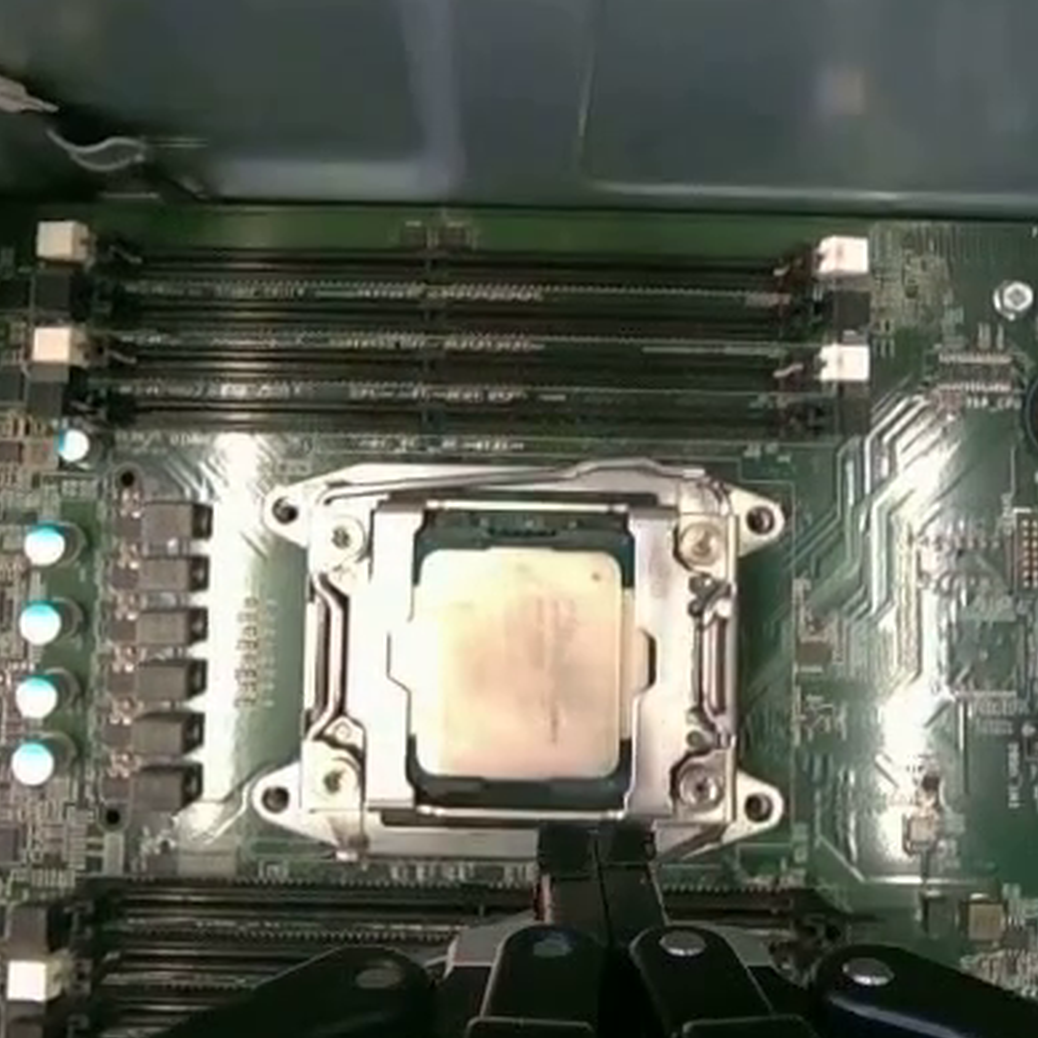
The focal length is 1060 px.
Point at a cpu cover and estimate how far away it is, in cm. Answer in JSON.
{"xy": [673, 615], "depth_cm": 20.3}
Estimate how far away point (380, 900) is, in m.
0.203
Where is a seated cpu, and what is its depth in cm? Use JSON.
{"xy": [519, 660], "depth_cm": 20.0}
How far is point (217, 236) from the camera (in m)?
0.214
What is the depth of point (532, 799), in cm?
20.2
